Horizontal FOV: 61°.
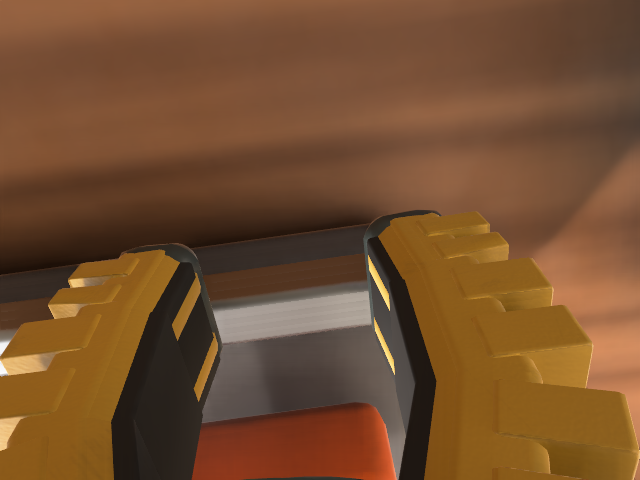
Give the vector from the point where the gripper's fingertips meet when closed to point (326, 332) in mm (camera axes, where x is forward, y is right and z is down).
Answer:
(56, 9, 14)

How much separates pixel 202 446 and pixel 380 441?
0.050 meters

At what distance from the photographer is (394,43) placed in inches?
5.97

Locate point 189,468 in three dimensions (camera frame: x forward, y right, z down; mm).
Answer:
(100, -24, 43)

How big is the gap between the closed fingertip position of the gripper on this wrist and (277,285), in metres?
0.031

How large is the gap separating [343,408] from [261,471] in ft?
0.097

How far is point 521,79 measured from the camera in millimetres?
159

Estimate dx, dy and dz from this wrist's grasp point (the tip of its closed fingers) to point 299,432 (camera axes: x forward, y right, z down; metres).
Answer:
(0.035, 0.001, 0.038)

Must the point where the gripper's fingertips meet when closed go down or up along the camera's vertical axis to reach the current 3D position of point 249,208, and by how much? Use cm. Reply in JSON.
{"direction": "up", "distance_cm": 2.7}

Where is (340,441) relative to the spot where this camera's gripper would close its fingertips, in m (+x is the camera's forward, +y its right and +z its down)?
(0.031, 0.012, 0.039)

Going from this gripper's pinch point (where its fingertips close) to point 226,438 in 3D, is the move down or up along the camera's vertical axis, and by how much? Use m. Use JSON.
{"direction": "down", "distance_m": 0.040}

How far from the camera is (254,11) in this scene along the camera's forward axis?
0.145 metres

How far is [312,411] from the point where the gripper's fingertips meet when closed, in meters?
0.054

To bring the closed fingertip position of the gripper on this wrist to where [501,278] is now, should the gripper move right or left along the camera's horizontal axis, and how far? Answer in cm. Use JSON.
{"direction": "right", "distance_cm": 3.7}

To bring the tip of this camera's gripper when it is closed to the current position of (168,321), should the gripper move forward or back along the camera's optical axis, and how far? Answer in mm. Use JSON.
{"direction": "back", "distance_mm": 17}

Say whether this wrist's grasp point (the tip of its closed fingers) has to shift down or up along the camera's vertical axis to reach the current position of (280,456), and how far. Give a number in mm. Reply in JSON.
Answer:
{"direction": "down", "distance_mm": 42}

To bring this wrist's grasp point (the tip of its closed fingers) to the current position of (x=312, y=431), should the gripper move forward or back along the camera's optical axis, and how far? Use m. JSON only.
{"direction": "forward", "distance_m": 0.034}

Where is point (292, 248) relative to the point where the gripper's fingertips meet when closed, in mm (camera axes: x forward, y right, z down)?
(51, -2, -14)

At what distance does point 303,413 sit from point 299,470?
1.9cm

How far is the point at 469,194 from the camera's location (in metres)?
0.179
